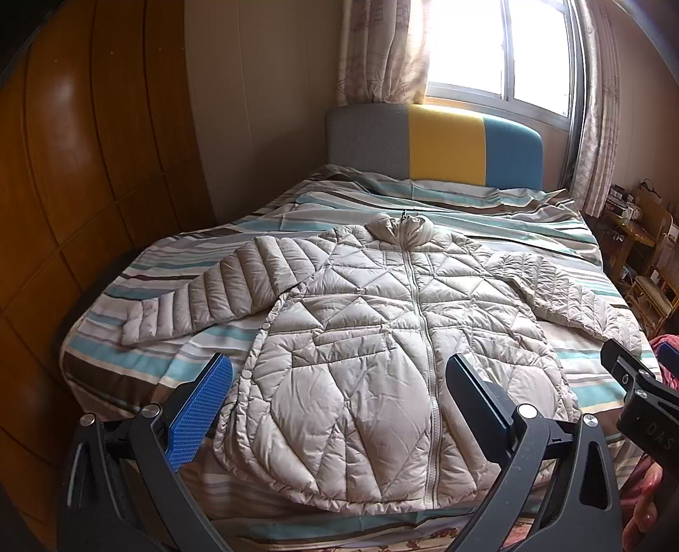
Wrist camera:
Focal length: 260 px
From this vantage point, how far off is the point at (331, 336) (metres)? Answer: About 0.336 m.
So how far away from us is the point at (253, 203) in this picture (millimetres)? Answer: About 1634 mm.
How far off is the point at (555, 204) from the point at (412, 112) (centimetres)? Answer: About 76.0 cm.
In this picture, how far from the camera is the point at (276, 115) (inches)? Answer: About 48.5 in.
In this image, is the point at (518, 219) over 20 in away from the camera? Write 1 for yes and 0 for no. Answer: 1
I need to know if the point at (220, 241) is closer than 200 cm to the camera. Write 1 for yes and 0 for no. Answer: 1
